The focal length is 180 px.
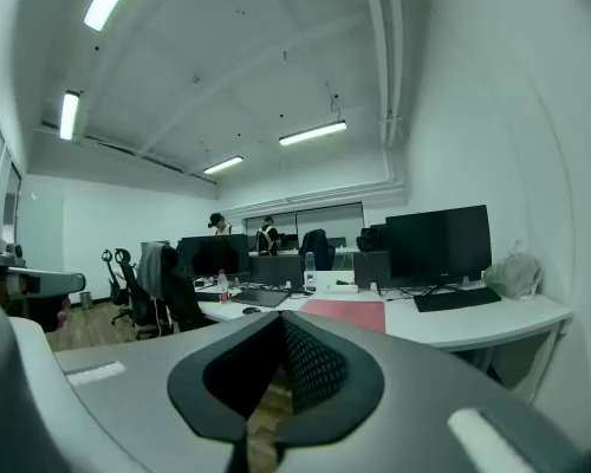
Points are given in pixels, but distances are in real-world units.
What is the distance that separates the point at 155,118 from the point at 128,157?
151.1cm

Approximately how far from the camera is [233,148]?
3858mm

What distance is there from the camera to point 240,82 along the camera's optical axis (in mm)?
2027

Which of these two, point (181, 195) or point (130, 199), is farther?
point (181, 195)

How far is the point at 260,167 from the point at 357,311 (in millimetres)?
4562

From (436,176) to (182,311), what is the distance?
284.1cm

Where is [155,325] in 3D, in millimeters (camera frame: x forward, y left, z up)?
(1398, 1384, -929)

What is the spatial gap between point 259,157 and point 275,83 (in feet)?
7.639

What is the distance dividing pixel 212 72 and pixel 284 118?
5.240ft

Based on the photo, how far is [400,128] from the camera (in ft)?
8.832

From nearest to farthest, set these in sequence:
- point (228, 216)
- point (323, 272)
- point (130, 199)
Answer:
1. point (323, 272)
2. point (130, 199)
3. point (228, 216)

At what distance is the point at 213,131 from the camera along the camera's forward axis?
3138 mm

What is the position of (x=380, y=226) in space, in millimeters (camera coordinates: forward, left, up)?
(3114, -1546, 170)

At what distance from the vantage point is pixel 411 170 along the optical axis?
283.6cm

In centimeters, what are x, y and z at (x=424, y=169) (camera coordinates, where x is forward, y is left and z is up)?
(216.1, -186.7, 92.0)

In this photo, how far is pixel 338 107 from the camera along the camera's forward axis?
2739mm

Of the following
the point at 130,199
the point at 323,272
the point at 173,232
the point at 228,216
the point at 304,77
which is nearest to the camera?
the point at 323,272

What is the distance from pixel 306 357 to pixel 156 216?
4913 millimetres

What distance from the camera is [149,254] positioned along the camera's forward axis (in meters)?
0.863

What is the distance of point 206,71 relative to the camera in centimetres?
169.4

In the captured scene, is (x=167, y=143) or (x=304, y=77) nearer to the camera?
(x=304, y=77)

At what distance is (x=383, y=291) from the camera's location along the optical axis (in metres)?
1.047

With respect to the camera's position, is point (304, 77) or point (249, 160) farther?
point (249, 160)
